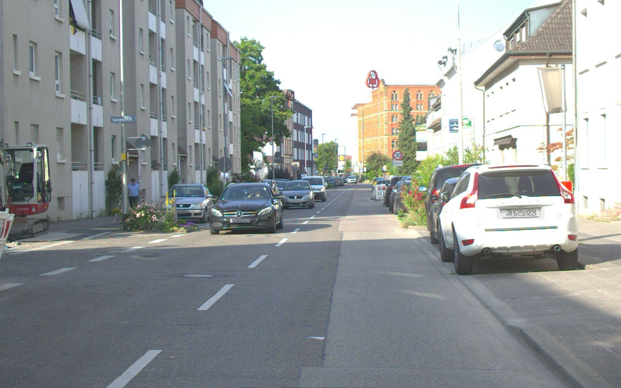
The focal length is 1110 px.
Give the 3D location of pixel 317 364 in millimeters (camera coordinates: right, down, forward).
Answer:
(55, 1375, 8988)

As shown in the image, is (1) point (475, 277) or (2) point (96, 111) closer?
(1) point (475, 277)

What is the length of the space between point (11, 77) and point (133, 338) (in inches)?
996

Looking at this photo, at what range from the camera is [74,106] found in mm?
41080

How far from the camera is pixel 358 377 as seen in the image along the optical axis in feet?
27.5

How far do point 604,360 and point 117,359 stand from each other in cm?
393

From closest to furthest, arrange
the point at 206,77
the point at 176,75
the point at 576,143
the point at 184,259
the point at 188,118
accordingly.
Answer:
the point at 184,259, the point at 576,143, the point at 176,75, the point at 188,118, the point at 206,77

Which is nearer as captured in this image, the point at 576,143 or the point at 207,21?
the point at 576,143

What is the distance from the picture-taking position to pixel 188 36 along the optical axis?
70.1 m

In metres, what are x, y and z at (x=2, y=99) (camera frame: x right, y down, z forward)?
(-9.46, -2.88, 34.06)

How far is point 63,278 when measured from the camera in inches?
655

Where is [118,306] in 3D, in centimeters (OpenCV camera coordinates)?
(-227, 132, 1312)

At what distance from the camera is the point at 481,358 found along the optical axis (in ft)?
30.9

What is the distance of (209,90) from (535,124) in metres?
31.1

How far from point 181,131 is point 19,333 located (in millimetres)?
53725

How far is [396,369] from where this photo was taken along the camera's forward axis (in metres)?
8.83

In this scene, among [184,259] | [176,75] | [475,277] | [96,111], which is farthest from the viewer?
[176,75]

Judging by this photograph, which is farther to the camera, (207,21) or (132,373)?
(207,21)

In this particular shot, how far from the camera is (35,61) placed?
119ft

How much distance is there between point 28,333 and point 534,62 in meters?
41.9

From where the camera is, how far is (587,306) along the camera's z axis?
12286 millimetres

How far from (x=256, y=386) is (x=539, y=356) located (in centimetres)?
272

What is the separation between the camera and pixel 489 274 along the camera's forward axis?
1725cm
